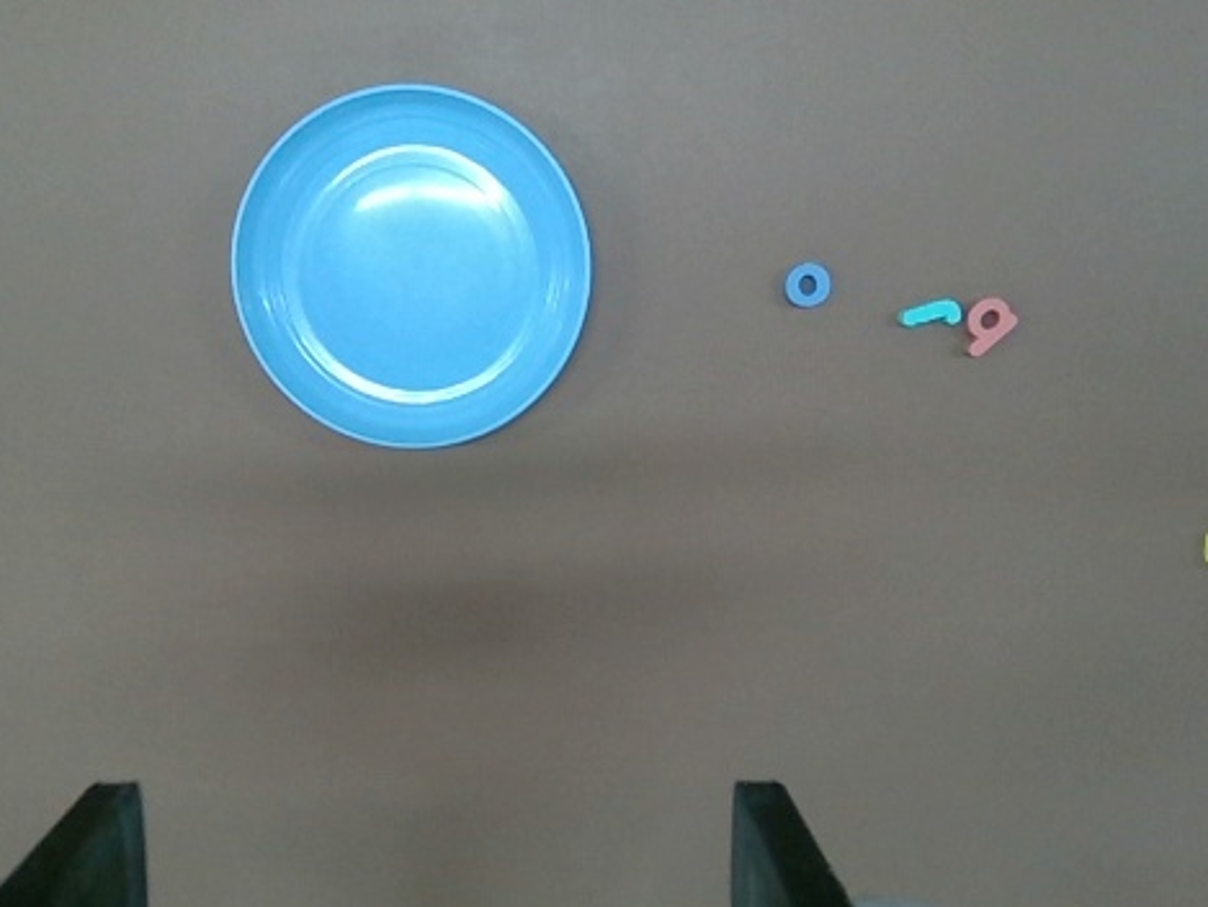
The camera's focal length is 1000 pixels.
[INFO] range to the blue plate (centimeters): 56.5
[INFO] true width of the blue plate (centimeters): 19.8
